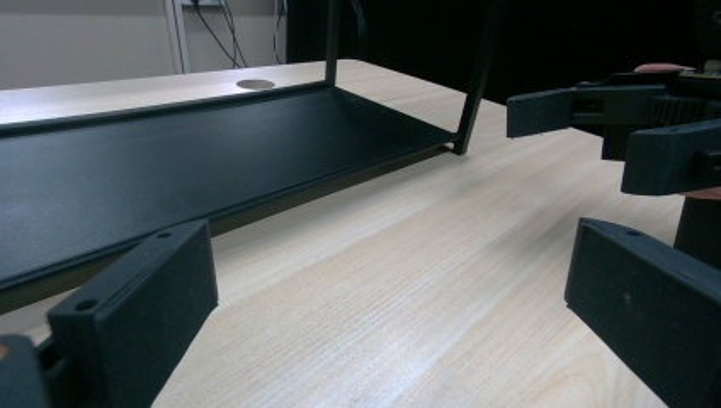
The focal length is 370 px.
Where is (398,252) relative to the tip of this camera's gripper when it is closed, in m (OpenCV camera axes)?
(0.013, 0.020, 0.101)

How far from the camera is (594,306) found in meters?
0.087

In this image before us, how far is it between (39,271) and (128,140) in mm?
154

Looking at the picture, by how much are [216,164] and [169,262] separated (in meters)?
0.206

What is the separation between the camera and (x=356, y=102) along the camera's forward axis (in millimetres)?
423

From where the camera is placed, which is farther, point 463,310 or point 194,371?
point 463,310

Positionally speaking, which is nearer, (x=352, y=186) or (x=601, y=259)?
(x=601, y=259)

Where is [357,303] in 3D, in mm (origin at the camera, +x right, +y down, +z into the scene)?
(-1, 47, 177)

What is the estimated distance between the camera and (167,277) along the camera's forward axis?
0.074 metres

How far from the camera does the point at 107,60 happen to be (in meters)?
1.303

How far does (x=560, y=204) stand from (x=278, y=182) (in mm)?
213

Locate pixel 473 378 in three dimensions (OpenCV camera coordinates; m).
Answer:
(0.046, 0.071, 0.150)

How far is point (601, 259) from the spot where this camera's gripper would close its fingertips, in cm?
5.5

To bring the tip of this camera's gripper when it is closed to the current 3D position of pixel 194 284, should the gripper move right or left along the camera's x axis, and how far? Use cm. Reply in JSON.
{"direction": "left", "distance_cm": 4.8}

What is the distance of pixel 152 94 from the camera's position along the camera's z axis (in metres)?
0.409

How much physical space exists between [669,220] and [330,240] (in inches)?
10.34

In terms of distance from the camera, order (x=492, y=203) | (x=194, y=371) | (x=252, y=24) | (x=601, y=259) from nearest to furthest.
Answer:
(x=601, y=259), (x=194, y=371), (x=492, y=203), (x=252, y=24)

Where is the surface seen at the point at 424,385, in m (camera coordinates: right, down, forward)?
(0.025, 0.071, 0.145)

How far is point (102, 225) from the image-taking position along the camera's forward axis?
7.72 inches

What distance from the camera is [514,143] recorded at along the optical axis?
15.33 inches

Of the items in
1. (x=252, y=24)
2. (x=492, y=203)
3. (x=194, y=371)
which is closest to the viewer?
(x=194, y=371)

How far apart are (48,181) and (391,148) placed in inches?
9.47

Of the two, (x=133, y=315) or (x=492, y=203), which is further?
(x=492, y=203)

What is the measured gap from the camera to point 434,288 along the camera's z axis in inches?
7.56

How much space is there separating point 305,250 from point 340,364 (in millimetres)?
74

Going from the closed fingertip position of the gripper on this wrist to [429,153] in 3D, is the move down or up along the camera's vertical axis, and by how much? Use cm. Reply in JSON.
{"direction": "up", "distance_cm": 5.4}

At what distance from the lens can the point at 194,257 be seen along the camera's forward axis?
0.085m
